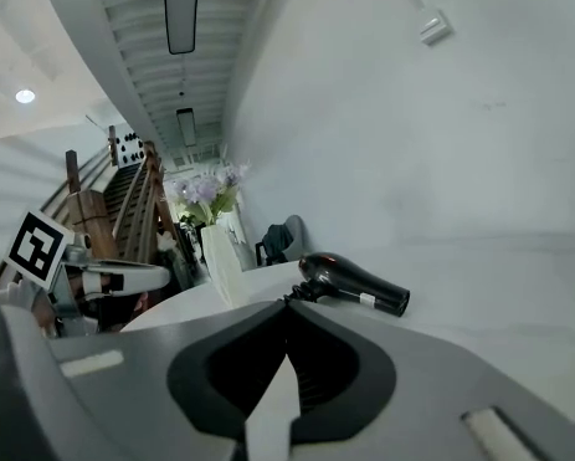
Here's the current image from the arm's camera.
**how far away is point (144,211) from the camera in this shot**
166.0 cm

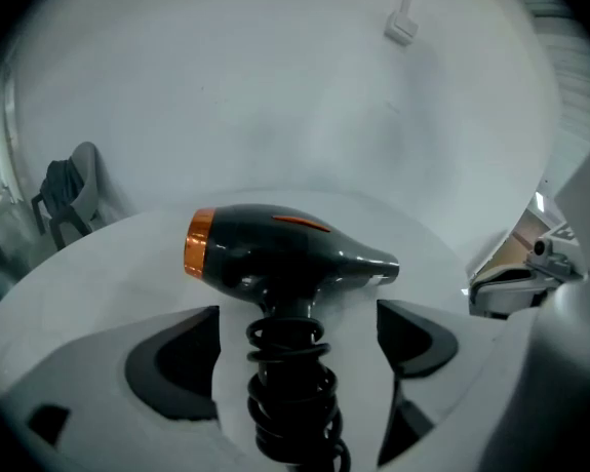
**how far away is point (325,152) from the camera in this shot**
45.7 cm

